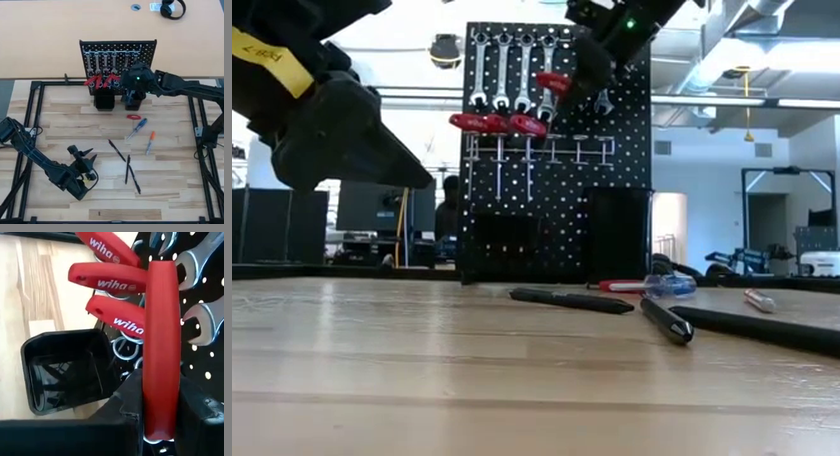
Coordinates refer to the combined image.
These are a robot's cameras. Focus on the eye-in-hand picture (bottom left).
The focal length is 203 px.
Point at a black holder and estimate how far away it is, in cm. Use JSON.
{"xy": [66, 372], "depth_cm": 29.6}
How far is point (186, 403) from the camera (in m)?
0.071
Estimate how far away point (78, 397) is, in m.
0.286
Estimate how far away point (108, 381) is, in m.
0.290
